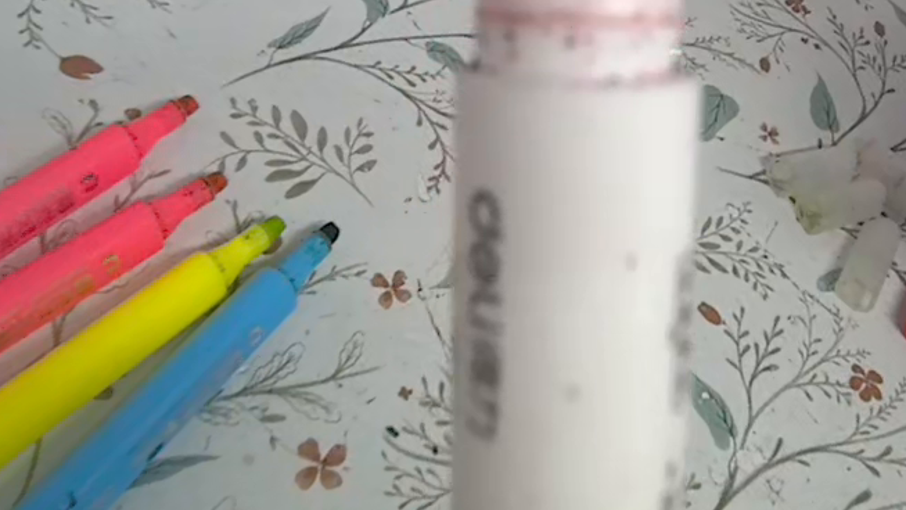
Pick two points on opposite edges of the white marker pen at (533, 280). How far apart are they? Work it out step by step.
Real size: about 1.4 cm
Edge pixels: (452, 278), (683, 285)
Apparent size = sqrt((683 - 452)^2 + (285 - 278)^2) = 231 px
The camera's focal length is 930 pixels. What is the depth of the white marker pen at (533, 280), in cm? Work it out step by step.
Distance = focal length * real size / apparent size = 930 * 1.4 / 231 = 5.6 cm
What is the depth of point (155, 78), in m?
0.303
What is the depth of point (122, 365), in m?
0.243
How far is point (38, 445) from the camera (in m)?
0.232
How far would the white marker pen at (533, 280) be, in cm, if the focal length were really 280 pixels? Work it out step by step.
Distance = focal length * real size / apparent size = 280 * 1.4 / 231 = 1.7 cm
